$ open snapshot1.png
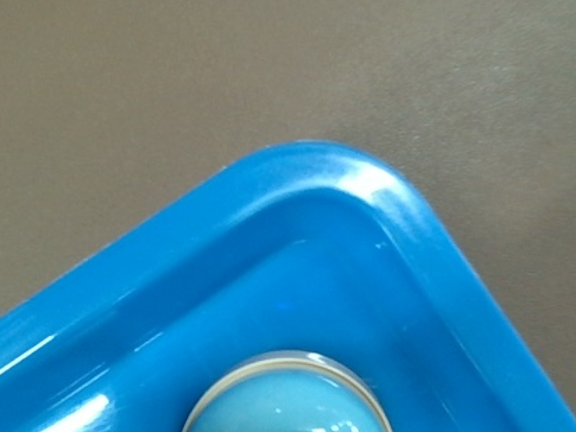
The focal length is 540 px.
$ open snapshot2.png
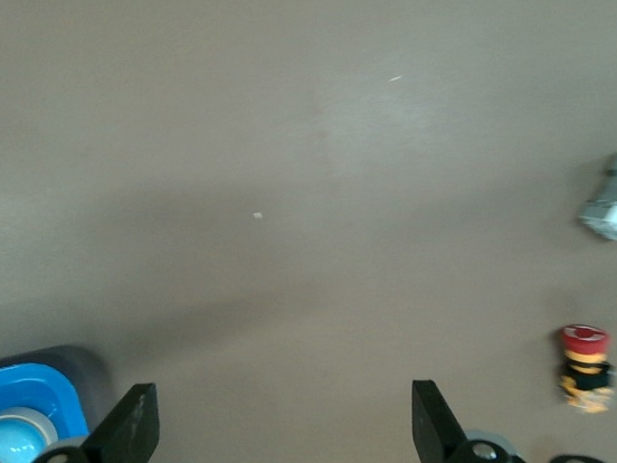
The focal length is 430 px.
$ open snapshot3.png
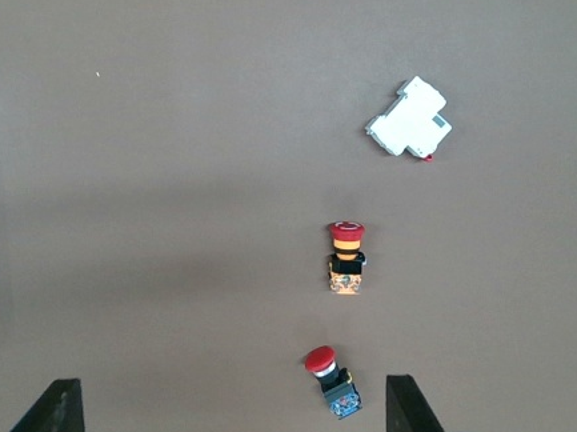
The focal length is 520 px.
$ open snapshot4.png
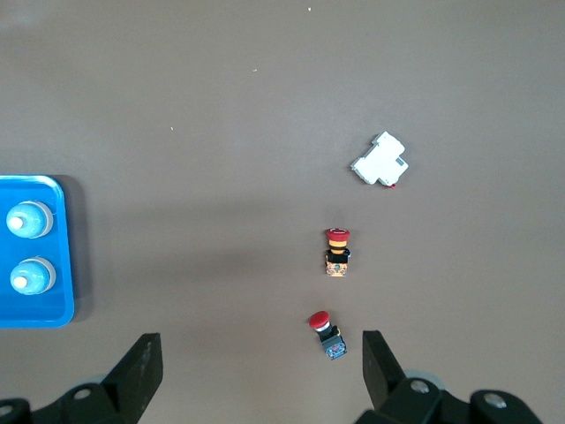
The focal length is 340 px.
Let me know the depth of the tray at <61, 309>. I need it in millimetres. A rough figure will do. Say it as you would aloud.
six hundred three millimetres
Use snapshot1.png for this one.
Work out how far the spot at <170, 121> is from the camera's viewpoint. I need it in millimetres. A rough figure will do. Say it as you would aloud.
one hundred eighty millimetres
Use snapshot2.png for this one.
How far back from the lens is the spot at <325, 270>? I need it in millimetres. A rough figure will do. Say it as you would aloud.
three hundred ninety-one millimetres
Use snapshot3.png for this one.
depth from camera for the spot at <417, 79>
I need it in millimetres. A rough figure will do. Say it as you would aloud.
five hundred forty millimetres
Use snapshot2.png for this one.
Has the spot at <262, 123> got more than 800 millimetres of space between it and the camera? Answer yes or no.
no
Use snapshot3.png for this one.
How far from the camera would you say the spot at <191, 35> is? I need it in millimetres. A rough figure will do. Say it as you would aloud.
five hundred fifty-eight millimetres
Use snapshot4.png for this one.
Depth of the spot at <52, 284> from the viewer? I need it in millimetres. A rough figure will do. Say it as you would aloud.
five hundred ninety-four millimetres
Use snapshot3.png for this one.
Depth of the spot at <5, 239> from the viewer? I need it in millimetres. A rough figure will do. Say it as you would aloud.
five hundred ninety-two millimetres
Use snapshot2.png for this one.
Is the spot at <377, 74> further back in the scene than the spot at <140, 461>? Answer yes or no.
yes
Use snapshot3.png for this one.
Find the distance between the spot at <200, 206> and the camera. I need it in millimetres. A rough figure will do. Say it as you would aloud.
five hundred ninety-one millimetres
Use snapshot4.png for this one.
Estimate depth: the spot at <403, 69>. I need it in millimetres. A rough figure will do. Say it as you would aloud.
five hundred fifty-two millimetres
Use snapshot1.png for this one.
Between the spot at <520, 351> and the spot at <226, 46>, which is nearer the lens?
the spot at <520, 351>
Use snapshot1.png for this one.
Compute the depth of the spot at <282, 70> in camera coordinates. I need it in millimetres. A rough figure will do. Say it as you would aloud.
one hundred eighty-one millimetres
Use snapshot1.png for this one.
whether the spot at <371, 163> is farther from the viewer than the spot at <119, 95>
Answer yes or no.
no
